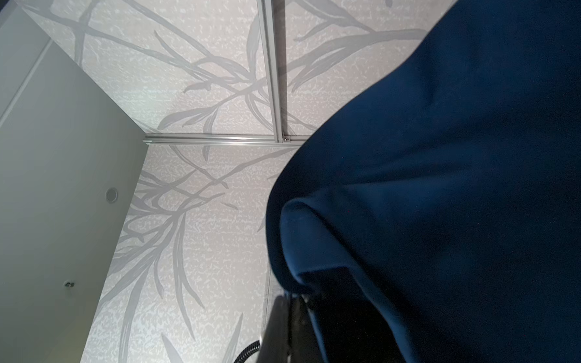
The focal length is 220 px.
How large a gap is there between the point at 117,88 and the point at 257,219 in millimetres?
597

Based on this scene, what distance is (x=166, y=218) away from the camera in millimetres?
791

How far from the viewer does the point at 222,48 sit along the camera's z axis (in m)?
0.56

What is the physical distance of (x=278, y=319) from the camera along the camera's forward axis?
0.256 ft

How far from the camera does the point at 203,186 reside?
83.5 cm

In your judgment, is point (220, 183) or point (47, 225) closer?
point (220, 183)

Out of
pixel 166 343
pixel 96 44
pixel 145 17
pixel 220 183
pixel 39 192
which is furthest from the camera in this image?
pixel 39 192

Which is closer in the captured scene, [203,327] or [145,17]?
[145,17]

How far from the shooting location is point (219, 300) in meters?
0.69

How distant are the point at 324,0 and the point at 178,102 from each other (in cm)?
53.6

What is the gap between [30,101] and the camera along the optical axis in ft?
4.50

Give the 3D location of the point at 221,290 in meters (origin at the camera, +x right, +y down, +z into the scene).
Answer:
(-0.221, 0.328, 0.702)

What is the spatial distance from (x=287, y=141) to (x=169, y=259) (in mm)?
576

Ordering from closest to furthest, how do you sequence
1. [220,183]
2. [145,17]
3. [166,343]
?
1. [145,17]
2. [166,343]
3. [220,183]

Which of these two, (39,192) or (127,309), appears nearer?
(127,309)

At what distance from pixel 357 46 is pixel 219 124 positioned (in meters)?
0.54

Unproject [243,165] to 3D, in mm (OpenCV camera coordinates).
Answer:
(-186, -59, 863)

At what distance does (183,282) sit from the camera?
28.07 inches

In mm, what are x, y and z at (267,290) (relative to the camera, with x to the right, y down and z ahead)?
(-72, 321, 694)

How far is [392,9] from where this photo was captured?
1.535 feet

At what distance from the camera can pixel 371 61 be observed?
0.58 meters

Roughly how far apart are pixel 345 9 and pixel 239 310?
0.80 m

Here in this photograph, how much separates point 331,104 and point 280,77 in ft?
0.62
